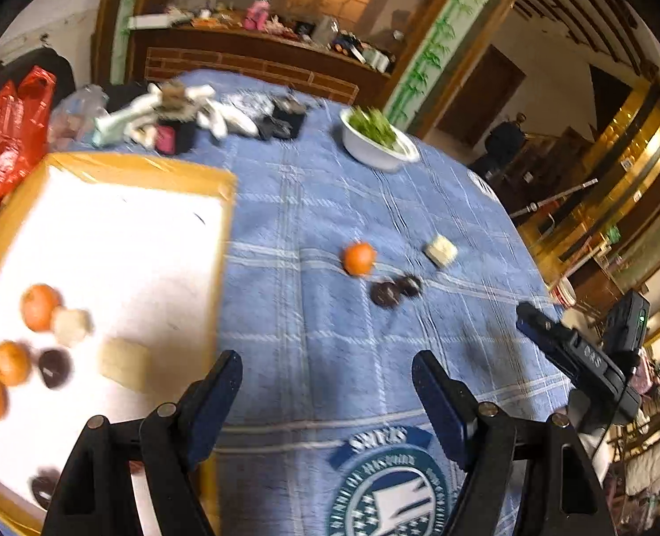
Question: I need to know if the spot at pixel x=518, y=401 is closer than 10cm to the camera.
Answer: no

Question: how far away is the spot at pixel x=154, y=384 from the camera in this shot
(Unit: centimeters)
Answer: 14.2

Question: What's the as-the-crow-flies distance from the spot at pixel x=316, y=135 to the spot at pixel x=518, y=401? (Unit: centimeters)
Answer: 49.9

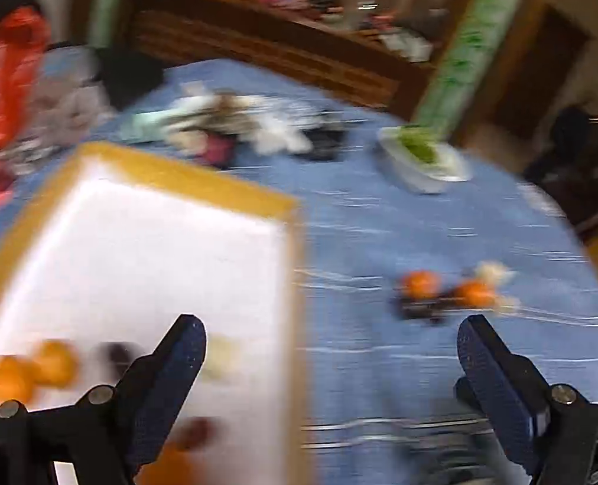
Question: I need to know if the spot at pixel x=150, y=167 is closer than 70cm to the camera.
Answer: yes

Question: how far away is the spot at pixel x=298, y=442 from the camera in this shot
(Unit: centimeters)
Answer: 20.2

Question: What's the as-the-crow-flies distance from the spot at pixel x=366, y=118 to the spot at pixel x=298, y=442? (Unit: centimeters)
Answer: 62.1

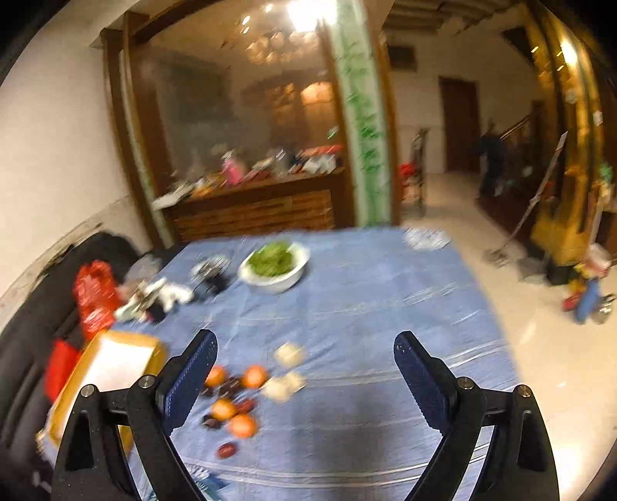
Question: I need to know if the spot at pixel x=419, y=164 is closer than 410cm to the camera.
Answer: yes

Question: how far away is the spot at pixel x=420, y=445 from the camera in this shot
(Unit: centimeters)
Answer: 20.0

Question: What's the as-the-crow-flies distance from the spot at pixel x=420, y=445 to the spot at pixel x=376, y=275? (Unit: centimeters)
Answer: 35.3

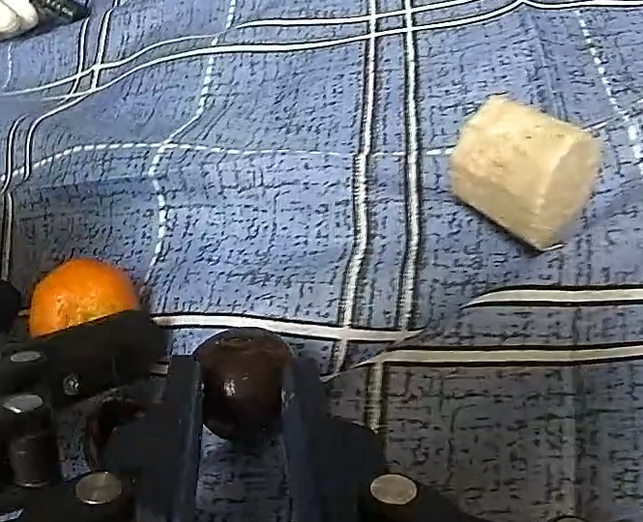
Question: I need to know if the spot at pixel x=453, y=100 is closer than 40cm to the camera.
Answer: yes

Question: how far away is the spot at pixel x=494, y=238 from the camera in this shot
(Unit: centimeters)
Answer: 15.8

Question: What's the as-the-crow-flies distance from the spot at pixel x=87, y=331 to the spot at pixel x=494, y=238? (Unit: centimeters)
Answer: 11.0

